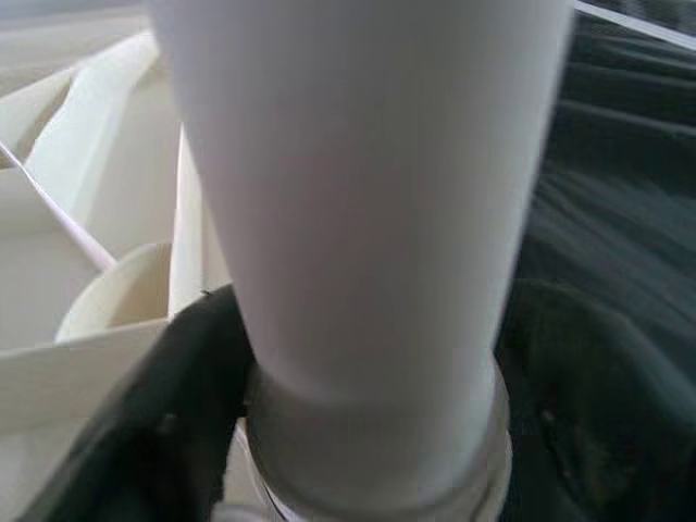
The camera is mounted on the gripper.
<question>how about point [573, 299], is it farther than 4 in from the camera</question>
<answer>No.</answer>
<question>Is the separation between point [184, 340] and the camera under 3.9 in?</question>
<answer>Yes.</answer>
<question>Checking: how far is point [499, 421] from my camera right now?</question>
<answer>3 in.</answer>
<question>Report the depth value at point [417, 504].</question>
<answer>3 in.</answer>
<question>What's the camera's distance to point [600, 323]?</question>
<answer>3 in.</answer>
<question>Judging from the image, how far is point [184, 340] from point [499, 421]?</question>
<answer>2 in.</answer>
